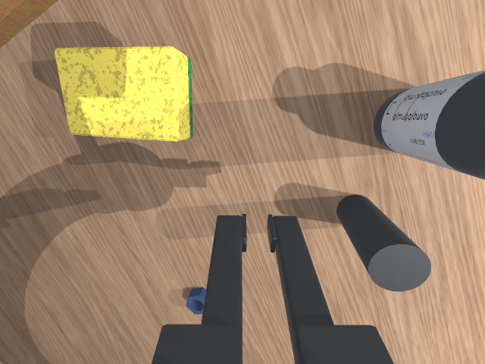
### whats the distance to the cylinder from the gripper fingers
No need to be exact.
approximately 73 mm

### Operator question: is the bottle on the right of the gripper?
yes

### Sideways move to line up with the nut, please. No need to be exact.
left by 65 mm

